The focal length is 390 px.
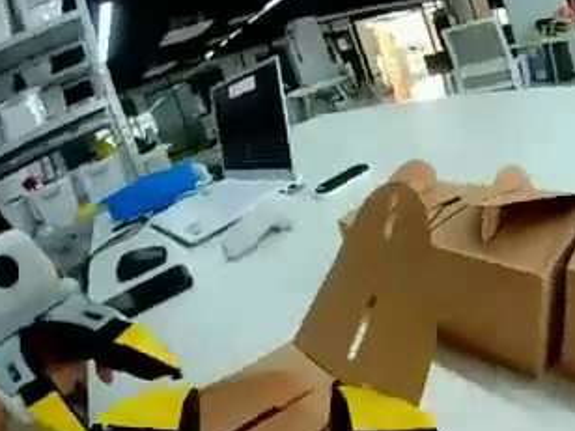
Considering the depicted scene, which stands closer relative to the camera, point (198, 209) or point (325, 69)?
point (198, 209)

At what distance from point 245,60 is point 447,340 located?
18.897 feet

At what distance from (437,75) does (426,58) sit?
0.933ft

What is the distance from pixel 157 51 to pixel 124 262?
219.12 inches

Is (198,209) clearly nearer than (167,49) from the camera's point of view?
Yes

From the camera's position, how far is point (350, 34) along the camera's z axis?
521.9 centimetres

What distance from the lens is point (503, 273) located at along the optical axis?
0.194m

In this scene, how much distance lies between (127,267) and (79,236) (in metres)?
1.553

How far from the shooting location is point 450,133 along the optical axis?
76.5cm

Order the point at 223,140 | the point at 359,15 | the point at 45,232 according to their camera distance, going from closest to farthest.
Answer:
the point at 223,140 < the point at 45,232 < the point at 359,15

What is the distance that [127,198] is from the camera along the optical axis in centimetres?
116.4

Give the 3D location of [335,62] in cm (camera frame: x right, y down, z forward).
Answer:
(71.1, -221.5, 536.8)

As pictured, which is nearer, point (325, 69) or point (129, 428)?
point (129, 428)

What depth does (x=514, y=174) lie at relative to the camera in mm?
219

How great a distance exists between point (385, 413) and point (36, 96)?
2456mm

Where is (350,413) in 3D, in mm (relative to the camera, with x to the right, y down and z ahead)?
(17, 52, 93)

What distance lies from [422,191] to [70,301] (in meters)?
0.280

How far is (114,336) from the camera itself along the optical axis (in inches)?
8.31

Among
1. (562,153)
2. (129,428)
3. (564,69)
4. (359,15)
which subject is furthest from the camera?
(359,15)

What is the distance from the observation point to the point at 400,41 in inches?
203.94

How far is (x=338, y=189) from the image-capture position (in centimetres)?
67.7

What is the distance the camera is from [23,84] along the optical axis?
2.968 meters

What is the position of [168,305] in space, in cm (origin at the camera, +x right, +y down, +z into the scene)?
(-15.3, 11.8, 48.6)
